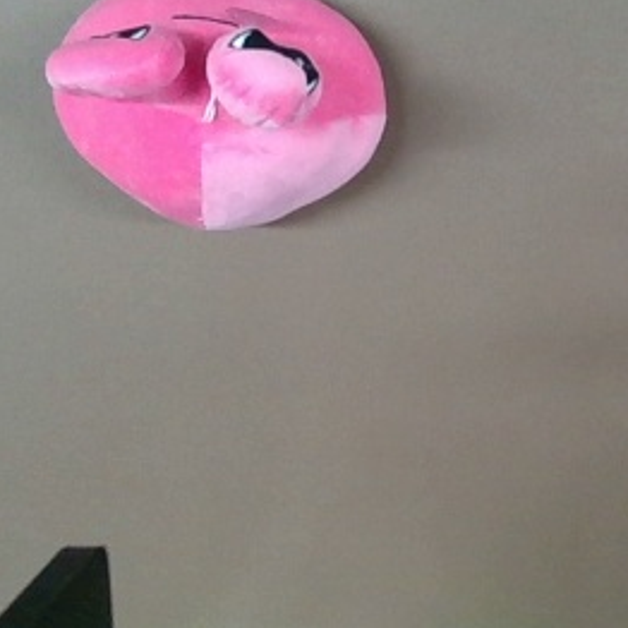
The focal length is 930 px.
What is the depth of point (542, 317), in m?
0.632
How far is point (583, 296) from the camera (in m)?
0.628
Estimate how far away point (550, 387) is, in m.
0.644
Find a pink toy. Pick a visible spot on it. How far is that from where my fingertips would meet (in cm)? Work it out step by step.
Where the fingertips would meet: pixel (384, 610), depth ≈ 16.4 cm
Pink toy: pixel (221, 94), depth ≈ 43.4 cm
Forward = object depth − fingertip depth = 43.4 − 16.4 = 27.0 cm
Right of the fingertips ≈ -9.3 cm
Down from the fingertips ≈ -13.9 cm
Straight-line distance = √(forward² + right² + down²) = √(27.0² + (-9.3)² + (-13.9)²) = 31.8 cm
